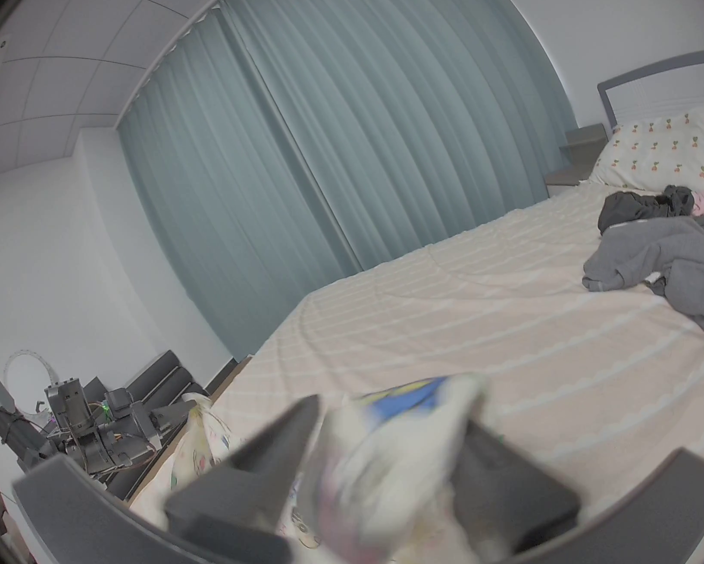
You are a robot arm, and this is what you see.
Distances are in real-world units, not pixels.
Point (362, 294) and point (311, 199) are 0.8 meters apart.
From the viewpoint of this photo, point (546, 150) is 1.0 meters away.
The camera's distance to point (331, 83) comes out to 1.0 meters.
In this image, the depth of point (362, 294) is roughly 0.9 meters.
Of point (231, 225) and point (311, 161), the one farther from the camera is point (231, 225).
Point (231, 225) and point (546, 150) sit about 2.2 meters from each other.
